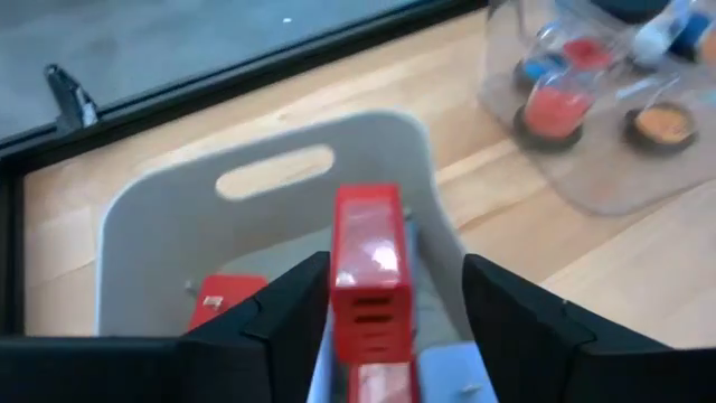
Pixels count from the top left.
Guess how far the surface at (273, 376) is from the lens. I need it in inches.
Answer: 2.4
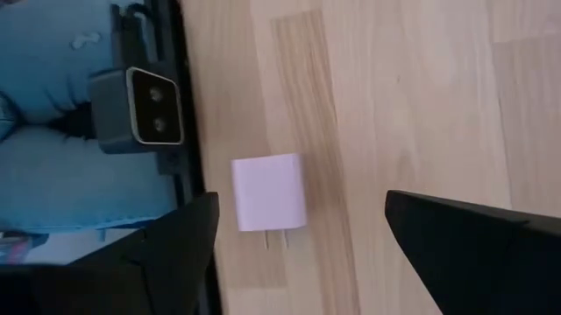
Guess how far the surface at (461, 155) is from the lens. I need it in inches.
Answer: 6.7
